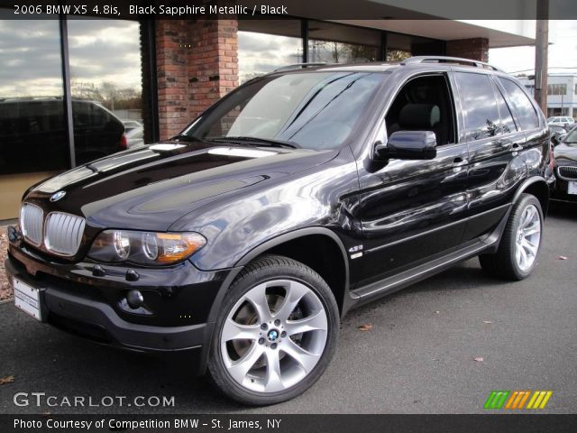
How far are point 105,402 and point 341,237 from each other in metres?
1.60

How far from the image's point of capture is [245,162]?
3.32 meters

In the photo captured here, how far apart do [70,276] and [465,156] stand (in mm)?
2919

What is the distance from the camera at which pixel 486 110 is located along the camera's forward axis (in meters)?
4.75

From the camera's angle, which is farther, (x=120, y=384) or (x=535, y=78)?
(x=535, y=78)

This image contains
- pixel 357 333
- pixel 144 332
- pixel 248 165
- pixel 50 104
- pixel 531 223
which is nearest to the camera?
pixel 144 332

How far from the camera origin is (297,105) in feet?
13.2

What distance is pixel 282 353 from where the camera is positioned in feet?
10.5

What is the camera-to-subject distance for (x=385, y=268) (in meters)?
3.77

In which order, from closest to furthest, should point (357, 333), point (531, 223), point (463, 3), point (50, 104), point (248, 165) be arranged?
point (248, 165) → point (357, 333) → point (531, 223) → point (50, 104) → point (463, 3)

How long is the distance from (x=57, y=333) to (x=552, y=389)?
327 centimetres

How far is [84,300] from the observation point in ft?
9.15

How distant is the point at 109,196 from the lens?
3.02 m

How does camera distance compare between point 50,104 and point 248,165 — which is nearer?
point 248,165

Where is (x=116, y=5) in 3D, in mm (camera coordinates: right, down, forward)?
(-2498, -3062, 8406)

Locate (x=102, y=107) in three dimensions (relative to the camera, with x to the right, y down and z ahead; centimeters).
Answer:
(-272, -159, 844)

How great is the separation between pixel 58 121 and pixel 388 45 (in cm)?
815

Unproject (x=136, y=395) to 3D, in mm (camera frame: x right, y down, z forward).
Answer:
(-860, 1013, 3271)

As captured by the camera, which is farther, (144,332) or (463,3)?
(463,3)

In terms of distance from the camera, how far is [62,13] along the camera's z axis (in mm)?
7820

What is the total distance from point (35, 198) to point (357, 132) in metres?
1.96

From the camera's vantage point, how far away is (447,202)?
4.16m

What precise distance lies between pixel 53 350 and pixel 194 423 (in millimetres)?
1410
